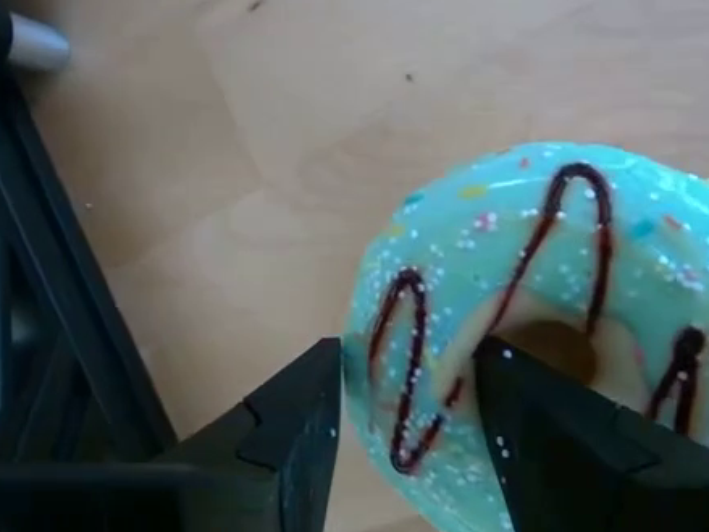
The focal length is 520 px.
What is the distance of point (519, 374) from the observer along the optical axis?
0.09 m

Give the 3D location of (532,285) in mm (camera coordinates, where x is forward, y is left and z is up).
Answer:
(92, -31, -3)

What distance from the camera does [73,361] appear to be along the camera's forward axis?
14.0cm

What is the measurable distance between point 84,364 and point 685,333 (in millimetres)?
138

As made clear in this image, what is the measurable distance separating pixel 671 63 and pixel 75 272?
0.15 meters

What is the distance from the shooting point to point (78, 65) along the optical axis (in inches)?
5.77

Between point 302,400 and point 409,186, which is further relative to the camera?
point 409,186

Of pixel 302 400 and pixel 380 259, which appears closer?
pixel 302 400

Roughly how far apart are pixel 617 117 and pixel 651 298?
4.3 cm

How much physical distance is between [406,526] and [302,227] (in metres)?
0.08

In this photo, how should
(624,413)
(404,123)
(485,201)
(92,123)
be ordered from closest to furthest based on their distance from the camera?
(624,413) → (485,201) → (404,123) → (92,123)

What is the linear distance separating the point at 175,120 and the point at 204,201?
0.076 ft

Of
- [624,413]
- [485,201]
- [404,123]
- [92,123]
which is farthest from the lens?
[92,123]

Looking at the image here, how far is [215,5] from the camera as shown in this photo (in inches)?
5.20

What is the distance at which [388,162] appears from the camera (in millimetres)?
125

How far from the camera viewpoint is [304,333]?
0.452 feet

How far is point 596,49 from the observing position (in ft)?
0.36

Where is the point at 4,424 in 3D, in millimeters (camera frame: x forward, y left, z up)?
(126, 86, -39)

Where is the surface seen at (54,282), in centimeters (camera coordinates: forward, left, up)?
(13.9, 8.1, -0.4)

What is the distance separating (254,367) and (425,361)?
62mm

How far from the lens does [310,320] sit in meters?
0.14

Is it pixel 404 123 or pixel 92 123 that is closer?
pixel 404 123

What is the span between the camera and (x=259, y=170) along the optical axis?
135 mm
